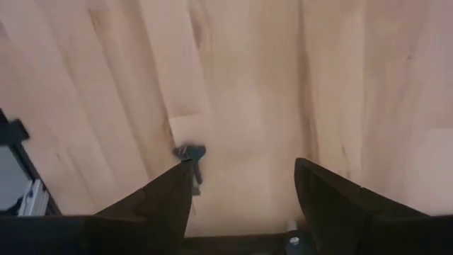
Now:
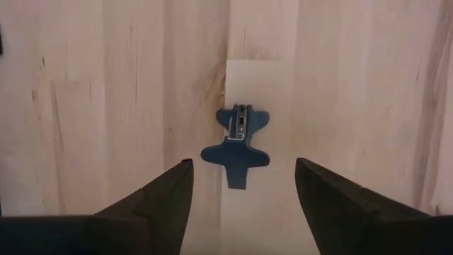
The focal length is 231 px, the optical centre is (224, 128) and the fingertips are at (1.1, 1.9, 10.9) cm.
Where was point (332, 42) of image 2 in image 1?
[231, 97]
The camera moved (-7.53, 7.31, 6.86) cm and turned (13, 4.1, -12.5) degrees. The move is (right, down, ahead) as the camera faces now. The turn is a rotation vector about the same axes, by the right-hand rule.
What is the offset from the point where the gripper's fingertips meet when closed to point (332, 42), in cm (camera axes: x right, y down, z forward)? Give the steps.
Match in image 1: (231, 97)
Lens distortion: small
Without the rotation = (231, 97) rotated by (-13, -4.1, 12.5) degrees = (215, 150)
Shift in x = 215 - 332 = -117 px
Pixels from centre = 215 - 224 = -9 px
Depth = (focal length * move right - pixels from centre * move ahead) / shift = (231 * (-7.53) - (-9) * 6.86) / (-117) = (-1739.43 - (-61.74)) / (-117) = -1677.69 / (-117) = 14.3 cm
Right of the camera = (x - centre x) * depth / focal length = (332 - 224) * 14.3 / 231 = 6.7 cm
Down from the camera = (y - centre y) * depth / focal length = (42 - 128) * 14.3 / 231 = -5.3 cm
From the fingertips = (right, down, depth) - fingertips = (6.7, -5.3, 14.3) - (1.1, 1.9, 10.9) = (5.6, -7.2, 3.4) cm
Between the fingers? no
